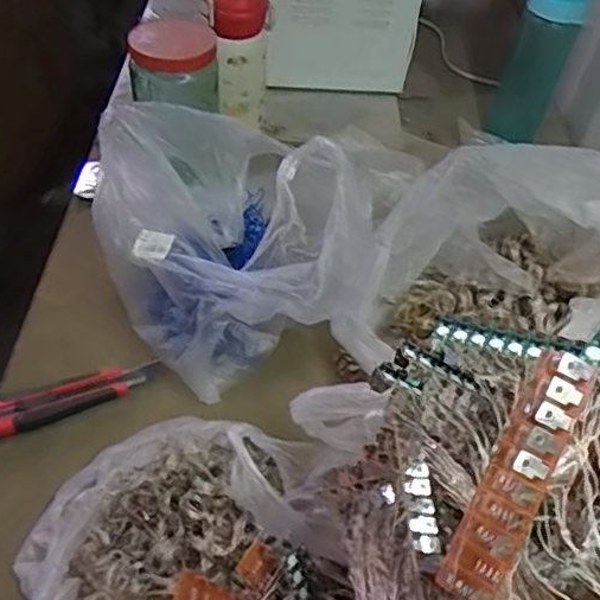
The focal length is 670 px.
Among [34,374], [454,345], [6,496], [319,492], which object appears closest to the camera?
[454,345]

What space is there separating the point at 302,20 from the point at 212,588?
2.356ft

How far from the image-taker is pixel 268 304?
554mm

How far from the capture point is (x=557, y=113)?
0.959 meters

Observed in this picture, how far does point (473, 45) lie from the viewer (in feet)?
3.862

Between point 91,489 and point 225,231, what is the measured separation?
271mm

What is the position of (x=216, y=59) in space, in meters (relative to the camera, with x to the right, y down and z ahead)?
(-0.094, -0.271, 0.749)

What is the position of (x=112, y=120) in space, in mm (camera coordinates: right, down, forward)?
(-183, -175, 644)

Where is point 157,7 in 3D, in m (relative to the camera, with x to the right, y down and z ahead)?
(-0.240, -0.491, 1.110)

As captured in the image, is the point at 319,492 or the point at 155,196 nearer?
the point at 319,492

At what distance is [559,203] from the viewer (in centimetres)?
60.7

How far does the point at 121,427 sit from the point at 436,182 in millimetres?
384

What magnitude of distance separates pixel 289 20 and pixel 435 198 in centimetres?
35.4

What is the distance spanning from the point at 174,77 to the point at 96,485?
16.91 inches

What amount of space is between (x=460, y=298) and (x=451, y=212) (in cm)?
9.1

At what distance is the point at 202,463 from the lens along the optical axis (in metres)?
0.517

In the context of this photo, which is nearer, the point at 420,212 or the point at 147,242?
the point at 147,242

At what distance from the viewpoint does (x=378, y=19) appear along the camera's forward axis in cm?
87.7

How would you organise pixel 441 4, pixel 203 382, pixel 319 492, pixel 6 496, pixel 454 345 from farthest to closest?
pixel 441 4 → pixel 203 382 → pixel 6 496 → pixel 319 492 → pixel 454 345

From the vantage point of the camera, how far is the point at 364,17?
87.3 centimetres

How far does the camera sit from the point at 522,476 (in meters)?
0.237

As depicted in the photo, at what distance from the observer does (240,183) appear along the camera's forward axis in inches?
25.53

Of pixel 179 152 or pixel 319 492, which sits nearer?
pixel 319 492
